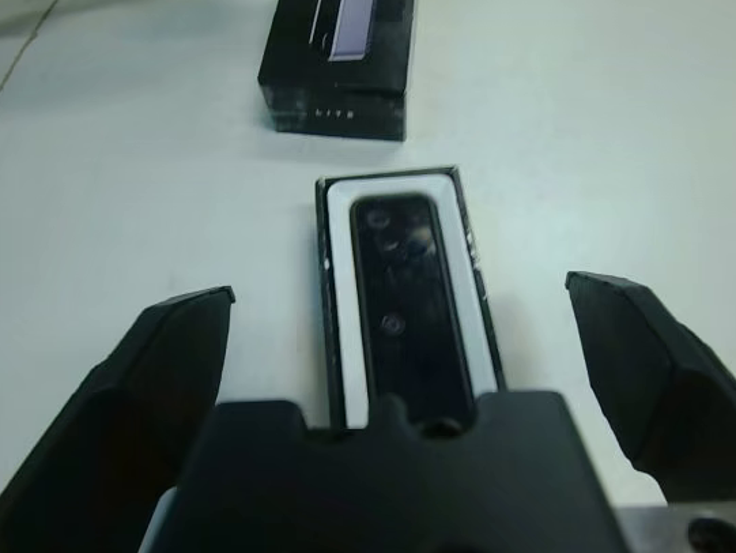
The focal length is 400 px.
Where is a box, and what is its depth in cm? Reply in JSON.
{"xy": [333, 71], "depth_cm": 14.6}
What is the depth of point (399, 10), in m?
0.156
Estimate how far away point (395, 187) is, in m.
0.133
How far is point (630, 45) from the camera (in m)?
0.187
